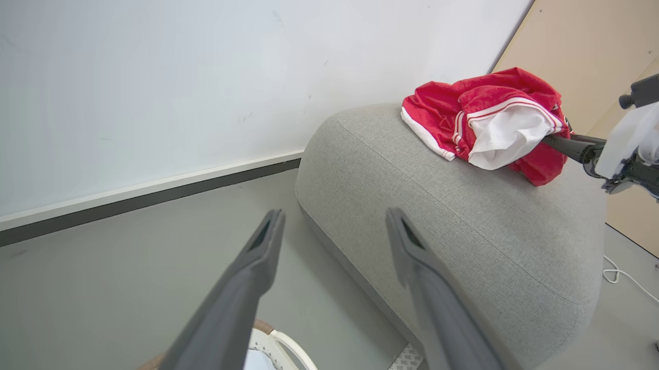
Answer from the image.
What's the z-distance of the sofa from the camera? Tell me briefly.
The depth of the sofa is 36.3 centimetres.
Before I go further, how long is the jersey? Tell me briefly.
Based on the photo, the length of the jersey is estimated at 26.9 centimetres.
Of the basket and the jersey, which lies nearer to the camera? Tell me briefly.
Looking at the basket and the jersey, the camera sits closer to the basket.
